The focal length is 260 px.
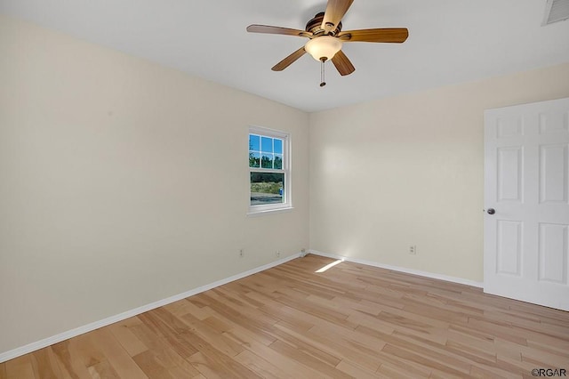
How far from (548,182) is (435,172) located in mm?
1078

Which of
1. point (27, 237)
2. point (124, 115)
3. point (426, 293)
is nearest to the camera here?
point (27, 237)

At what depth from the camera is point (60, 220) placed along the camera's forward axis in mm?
2146

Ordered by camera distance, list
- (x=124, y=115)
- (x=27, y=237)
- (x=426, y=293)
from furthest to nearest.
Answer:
(x=426, y=293), (x=124, y=115), (x=27, y=237)

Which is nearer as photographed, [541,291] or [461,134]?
[541,291]

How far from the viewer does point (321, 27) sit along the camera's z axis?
5.64 ft

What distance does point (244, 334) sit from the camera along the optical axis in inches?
87.7

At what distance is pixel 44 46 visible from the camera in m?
2.07

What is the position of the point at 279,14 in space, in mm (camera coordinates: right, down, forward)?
(-36, -1297, 1916)

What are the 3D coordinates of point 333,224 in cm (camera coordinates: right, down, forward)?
(85, 60, 442)

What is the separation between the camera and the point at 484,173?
9.98ft

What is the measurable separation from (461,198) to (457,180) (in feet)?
0.80

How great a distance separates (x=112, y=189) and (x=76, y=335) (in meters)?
1.29

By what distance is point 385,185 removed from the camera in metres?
3.89

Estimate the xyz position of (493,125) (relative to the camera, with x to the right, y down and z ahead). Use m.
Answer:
(2.41, -0.73, 2.97)

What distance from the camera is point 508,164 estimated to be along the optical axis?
2896 mm

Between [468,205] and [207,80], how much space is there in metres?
3.59

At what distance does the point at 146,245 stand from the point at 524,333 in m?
3.57

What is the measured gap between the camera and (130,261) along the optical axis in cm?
254

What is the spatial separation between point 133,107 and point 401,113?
11.1 ft

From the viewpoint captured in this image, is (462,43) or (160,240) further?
(160,240)

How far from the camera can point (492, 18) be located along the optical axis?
1.95 metres

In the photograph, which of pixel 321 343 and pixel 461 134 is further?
pixel 461 134
